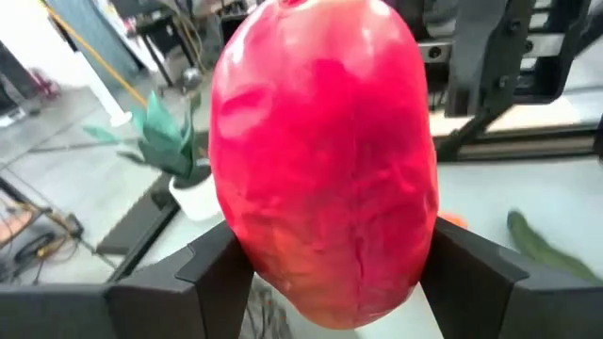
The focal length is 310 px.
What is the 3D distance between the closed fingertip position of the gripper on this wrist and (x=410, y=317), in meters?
0.292

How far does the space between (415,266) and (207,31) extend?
526.7 cm

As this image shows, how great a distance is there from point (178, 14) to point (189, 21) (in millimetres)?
179

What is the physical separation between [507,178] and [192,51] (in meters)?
5.101

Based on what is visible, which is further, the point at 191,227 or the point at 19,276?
the point at 19,276

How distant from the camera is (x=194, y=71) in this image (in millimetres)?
4781

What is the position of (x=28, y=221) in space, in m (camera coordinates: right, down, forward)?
(-2.171, 0.388, 2.381)

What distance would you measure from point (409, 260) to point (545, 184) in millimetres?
465

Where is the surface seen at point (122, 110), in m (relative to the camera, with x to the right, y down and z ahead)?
(-2.643, -0.904, 4.424)

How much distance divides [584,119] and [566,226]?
22.9cm

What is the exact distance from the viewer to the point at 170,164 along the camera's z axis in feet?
1.686

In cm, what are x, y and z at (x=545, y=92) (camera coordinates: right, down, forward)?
(12.4, -4.1, 15.4)

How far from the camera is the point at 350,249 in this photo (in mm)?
73

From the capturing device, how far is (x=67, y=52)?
503.6cm

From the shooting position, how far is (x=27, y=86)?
5172mm

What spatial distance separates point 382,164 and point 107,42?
20.174 ft

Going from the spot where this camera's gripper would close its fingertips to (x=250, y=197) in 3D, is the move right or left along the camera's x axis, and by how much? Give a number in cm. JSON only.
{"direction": "left", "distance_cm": 2.3}

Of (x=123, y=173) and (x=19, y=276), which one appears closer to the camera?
(x=19, y=276)

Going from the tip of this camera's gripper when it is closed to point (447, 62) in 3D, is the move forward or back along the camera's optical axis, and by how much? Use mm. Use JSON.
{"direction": "forward", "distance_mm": 46}

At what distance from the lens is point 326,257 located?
74 millimetres

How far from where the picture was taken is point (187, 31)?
14.837 feet

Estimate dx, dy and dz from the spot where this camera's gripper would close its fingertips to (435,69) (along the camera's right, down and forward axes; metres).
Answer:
(0.060, -0.074, 0.052)

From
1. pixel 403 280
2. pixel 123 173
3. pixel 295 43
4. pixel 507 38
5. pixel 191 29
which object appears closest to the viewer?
pixel 295 43

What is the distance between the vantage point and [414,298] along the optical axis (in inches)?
13.92

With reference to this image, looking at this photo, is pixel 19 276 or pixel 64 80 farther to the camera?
pixel 64 80

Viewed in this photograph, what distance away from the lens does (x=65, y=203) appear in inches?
110.61

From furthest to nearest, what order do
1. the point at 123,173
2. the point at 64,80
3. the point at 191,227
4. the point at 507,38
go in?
the point at 64,80, the point at 123,173, the point at 191,227, the point at 507,38
